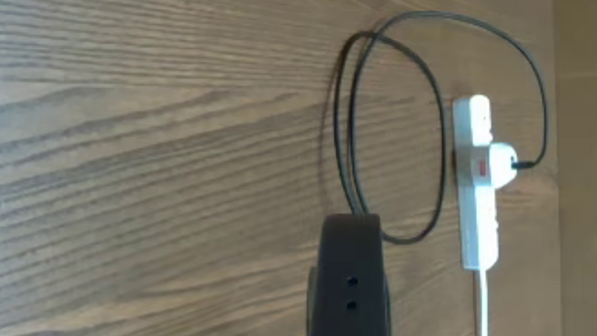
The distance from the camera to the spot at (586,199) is 0.971 m.
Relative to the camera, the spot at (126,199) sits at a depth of 0.359 m.
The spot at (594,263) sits 0.968 m from the camera.
